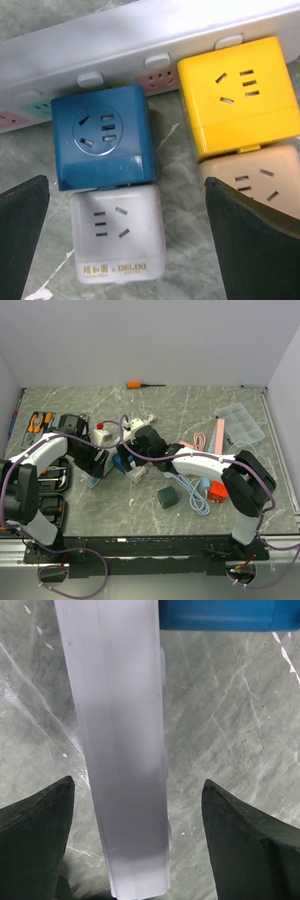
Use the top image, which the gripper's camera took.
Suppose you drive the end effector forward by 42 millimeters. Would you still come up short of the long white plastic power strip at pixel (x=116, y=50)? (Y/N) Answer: Y
